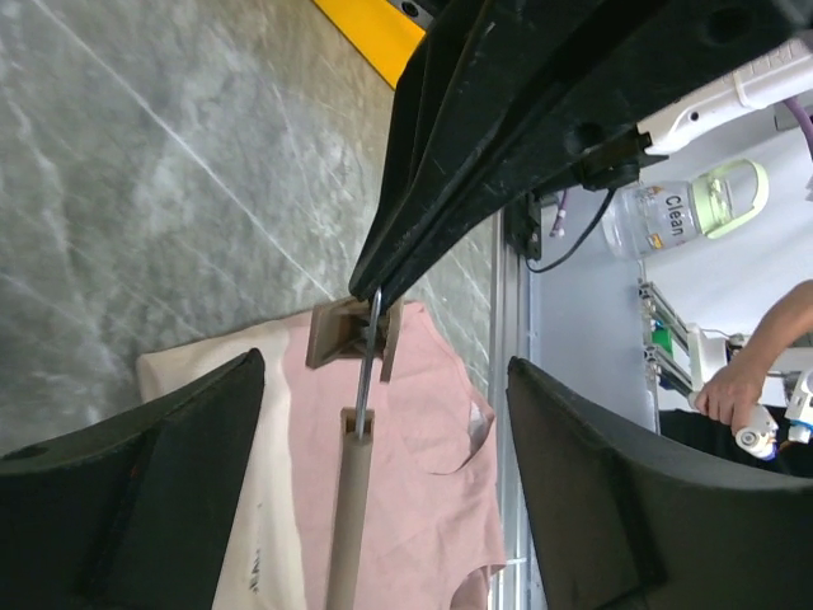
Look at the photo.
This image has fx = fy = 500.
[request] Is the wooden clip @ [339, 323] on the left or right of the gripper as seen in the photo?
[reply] left
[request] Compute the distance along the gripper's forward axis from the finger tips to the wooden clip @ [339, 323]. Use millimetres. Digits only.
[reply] 14
